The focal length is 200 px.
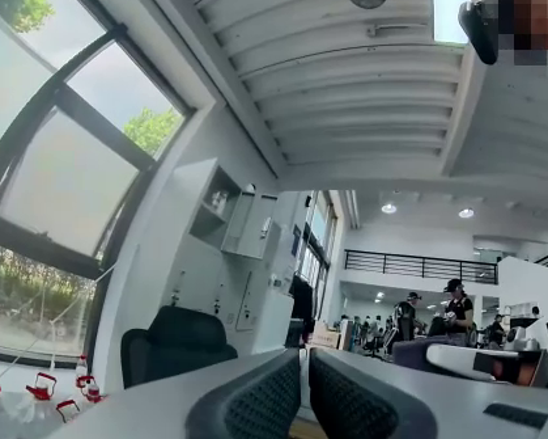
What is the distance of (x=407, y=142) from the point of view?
1801 millimetres

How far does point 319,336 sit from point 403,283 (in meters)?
2.708

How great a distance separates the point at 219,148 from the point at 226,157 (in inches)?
4.71

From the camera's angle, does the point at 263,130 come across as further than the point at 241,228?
Yes

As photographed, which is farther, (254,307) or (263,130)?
(263,130)

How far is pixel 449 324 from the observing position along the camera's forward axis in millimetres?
1520

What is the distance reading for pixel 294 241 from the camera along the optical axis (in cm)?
331.8

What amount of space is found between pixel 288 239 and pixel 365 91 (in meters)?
1.608

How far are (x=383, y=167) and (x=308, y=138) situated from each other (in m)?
0.934

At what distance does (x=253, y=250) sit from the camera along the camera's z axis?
116.4cm

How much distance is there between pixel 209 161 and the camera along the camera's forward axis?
1.180 meters

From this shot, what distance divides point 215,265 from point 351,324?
5.038 m

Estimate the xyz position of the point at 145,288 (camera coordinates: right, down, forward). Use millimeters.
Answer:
(-670, 330, 918)

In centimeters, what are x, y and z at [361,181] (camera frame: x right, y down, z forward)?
(100.8, -47.0, 218.8)

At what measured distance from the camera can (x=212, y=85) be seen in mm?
1633

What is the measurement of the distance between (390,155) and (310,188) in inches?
42.14

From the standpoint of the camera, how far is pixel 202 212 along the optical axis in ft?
3.963

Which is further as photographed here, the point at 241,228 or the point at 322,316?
the point at 322,316

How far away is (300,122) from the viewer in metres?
2.085

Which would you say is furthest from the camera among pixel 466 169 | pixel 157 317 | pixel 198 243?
pixel 466 169

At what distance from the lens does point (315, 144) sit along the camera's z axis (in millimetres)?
2298

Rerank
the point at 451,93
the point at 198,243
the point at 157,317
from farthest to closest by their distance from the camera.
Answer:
the point at 451,93 → the point at 198,243 → the point at 157,317

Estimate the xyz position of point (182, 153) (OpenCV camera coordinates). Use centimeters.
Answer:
(-68.1, -49.3, 144.9)
